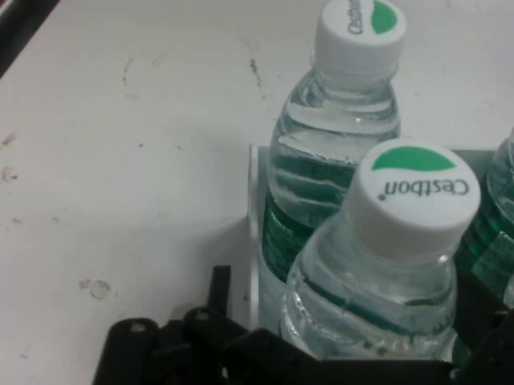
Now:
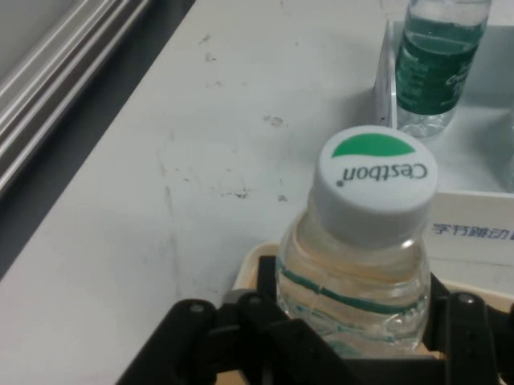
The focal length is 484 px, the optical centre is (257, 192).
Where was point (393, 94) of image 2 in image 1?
[255, 301]
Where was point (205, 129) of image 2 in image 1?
out of view
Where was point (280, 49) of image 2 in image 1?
[117, 155]
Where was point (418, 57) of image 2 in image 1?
[292, 228]
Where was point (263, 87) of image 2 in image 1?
[84, 223]
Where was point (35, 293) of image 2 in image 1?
out of view
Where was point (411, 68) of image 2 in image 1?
[284, 240]
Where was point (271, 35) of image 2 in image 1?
[105, 132]
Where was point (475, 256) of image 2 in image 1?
out of view
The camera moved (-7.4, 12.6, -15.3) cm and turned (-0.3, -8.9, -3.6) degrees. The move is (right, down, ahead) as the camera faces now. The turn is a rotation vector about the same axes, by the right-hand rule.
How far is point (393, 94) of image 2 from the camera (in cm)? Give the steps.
Match in image 1: (255, 301)
Lens distortion: small
With the camera's turn undone = (255, 301) rotated by (0.3, 8.9, 3.6) degrees = (324, 301)
Disparity in y = 301 - 94 = 207 px
Pixels from centre = 301 - 192 = 109 px
Depth = (focal length × move down - pixels from centre × move ahead) / disparity = (484 × 12.6 - 109 × (-15.3)) / 207 = (6098.4 - (-1667.7)) / 207 = 7766.1 / 207 = 37.5 cm
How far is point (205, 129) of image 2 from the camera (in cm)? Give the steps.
Match in image 1: out of view, so can't triangulate
Estimated depth ≈ 47.9 cm
